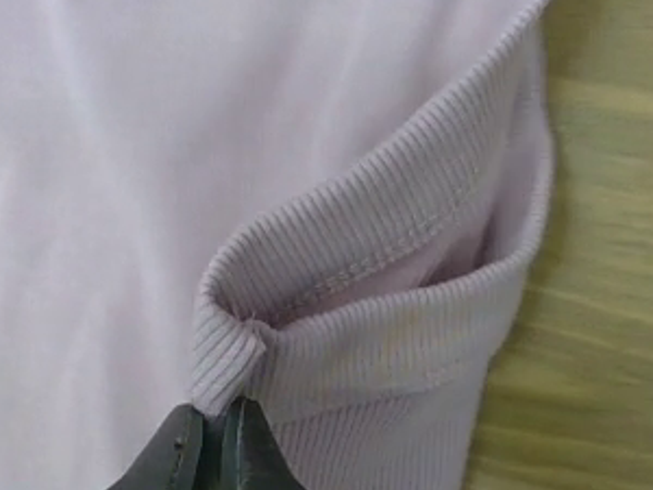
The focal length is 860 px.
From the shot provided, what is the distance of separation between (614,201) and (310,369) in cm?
6.9

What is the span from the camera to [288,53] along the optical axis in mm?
195

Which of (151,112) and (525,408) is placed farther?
(151,112)

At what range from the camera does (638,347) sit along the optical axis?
174 millimetres

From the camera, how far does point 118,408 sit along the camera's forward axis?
21.5 cm

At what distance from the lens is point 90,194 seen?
0.703 ft

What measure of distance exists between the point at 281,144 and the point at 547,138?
5.7 centimetres

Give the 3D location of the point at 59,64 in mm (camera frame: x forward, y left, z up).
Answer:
(216, 68, 46)

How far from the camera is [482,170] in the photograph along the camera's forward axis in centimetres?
16.8

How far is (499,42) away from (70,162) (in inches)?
4.38

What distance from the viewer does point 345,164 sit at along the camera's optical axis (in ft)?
0.616

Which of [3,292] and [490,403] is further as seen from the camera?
[3,292]

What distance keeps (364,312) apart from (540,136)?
0.050 m

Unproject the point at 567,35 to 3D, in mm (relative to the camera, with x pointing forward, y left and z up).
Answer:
(177, -47, 41)

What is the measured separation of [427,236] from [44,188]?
10.7 cm

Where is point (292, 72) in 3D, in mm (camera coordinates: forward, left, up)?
(195, 8, 38)

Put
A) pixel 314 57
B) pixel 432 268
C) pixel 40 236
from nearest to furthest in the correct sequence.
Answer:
1. pixel 432 268
2. pixel 314 57
3. pixel 40 236

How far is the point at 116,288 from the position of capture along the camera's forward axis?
213mm

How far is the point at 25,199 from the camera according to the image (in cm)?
22.2

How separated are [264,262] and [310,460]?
0.042 m

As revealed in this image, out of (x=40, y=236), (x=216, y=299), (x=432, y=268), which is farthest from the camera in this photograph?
(x=40, y=236)

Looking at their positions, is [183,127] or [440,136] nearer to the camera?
[440,136]

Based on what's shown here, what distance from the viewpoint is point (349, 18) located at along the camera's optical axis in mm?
189
